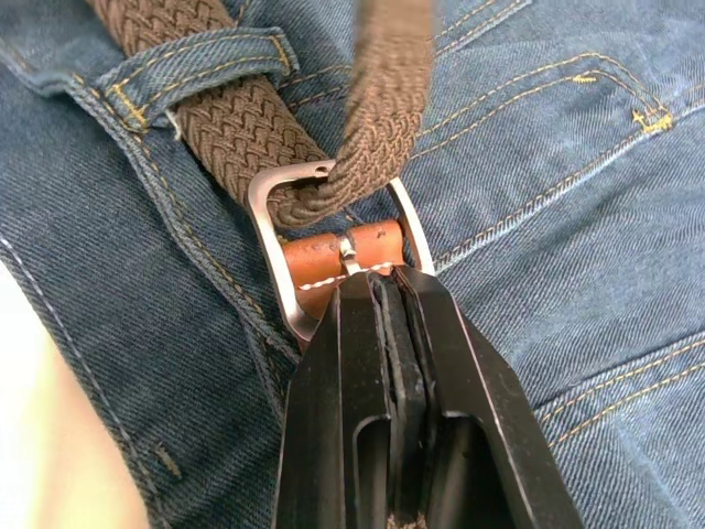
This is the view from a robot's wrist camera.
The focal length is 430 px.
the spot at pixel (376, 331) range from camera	0.07 m
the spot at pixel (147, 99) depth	0.10 m
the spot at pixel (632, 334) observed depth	0.12 m
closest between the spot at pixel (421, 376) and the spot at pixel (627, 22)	The spot at pixel (421, 376)
